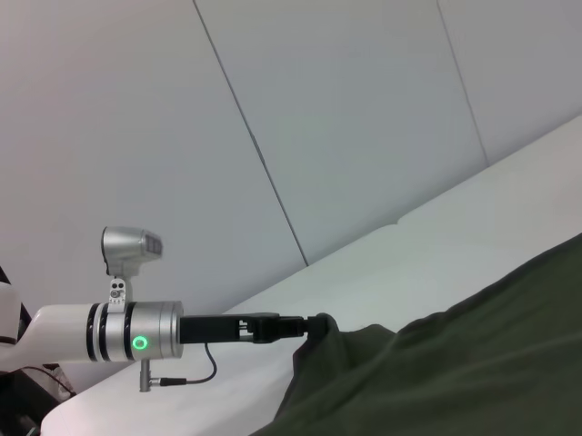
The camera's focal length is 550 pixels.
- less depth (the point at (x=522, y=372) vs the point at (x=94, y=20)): The point at (x=522, y=372)
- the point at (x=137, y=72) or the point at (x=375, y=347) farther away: The point at (x=137, y=72)
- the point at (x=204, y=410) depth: 0.596 m
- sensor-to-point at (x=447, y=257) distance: 0.702 m
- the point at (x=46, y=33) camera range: 0.723 m
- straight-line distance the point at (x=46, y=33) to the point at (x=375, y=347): 0.574 m
